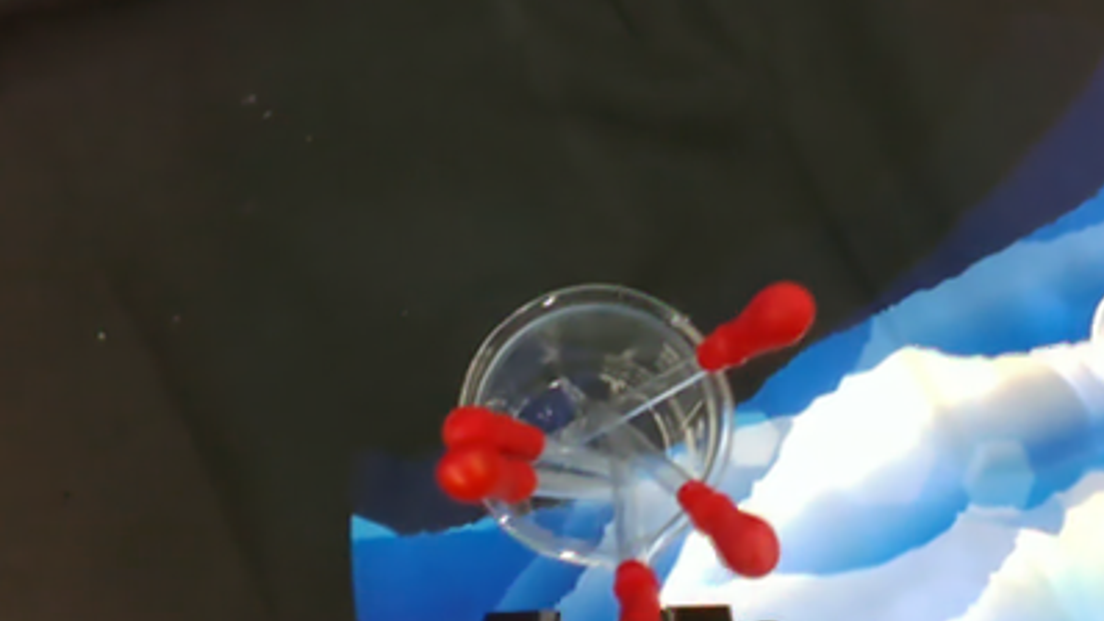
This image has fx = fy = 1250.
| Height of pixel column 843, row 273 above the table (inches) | 0 |
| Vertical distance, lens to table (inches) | 16 |
